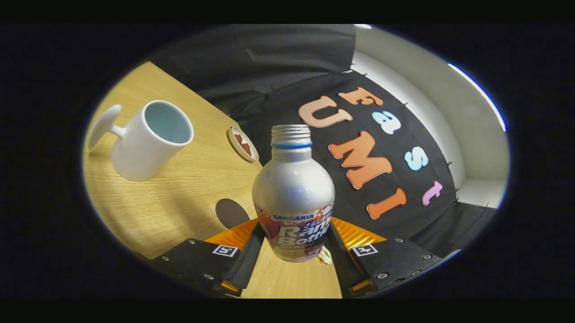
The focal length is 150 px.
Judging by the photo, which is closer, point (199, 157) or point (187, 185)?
point (187, 185)

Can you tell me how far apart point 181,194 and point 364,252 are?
0.789ft

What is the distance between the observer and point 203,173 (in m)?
0.264

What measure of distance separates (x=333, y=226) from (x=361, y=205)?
0.700m

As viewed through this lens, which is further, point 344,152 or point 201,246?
point 344,152

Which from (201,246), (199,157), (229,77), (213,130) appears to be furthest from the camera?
(229,77)

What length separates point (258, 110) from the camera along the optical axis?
81.1 centimetres

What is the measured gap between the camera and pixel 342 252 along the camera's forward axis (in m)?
0.078

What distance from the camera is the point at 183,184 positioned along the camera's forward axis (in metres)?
0.193

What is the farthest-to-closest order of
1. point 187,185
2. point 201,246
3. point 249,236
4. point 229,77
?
point 229,77 → point 187,185 → point 249,236 → point 201,246

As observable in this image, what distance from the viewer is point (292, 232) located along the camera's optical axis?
99 millimetres

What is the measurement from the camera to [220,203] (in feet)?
0.850

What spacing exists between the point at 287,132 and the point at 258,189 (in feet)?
0.156

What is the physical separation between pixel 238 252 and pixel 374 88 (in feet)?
3.740

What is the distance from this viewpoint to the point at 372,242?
0.082 meters

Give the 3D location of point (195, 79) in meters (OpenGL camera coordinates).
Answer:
(-0.497, 0.519, -0.491)

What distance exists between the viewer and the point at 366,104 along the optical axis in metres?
0.754

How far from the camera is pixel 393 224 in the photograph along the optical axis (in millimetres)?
650

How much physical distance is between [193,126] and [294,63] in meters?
0.744

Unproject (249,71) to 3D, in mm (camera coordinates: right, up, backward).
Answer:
(-235, 605, -615)

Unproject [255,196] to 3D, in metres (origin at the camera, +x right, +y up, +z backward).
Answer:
(-0.026, -0.024, -0.101)

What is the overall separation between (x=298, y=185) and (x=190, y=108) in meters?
0.443

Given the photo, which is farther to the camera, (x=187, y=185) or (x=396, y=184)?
(x=396, y=184)
